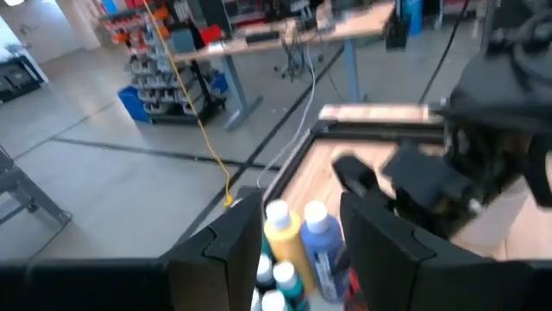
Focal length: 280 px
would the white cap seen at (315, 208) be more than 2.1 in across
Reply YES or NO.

NO

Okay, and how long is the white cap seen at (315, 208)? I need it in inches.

It's about 1.5 in long.

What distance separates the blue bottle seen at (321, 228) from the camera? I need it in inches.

Approximately 12.7 in.

